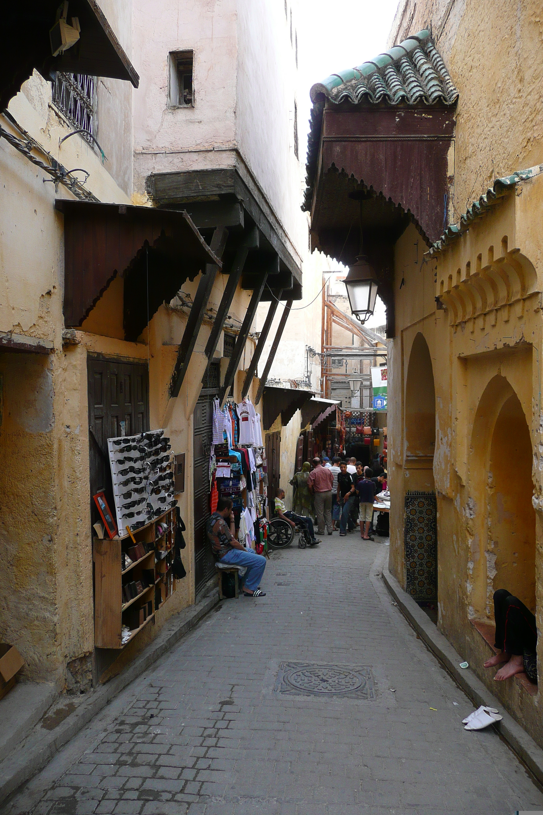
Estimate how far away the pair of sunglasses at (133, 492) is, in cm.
529.7
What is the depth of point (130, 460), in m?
5.38
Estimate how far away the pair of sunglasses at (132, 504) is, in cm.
533.6
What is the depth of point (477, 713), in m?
4.63
